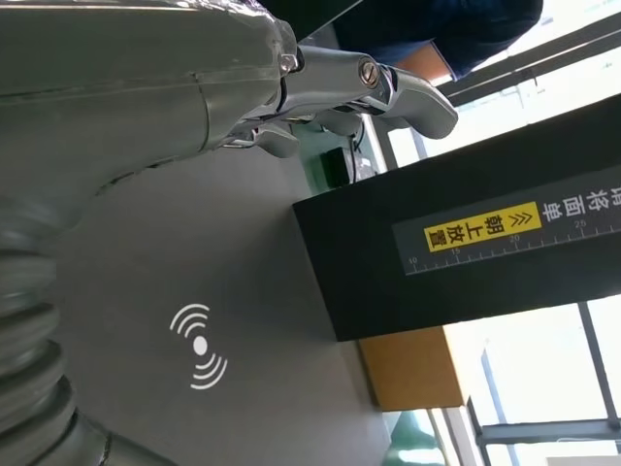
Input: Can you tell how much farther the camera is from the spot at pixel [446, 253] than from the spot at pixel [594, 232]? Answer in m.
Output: 0.054 meters
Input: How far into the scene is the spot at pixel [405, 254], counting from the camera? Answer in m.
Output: 0.385 meters
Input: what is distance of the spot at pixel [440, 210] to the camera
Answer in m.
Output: 0.361 meters
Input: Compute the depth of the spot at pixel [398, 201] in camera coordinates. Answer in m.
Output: 0.376 meters
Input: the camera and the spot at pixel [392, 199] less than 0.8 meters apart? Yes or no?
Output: yes
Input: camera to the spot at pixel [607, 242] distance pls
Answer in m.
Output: 0.310 meters
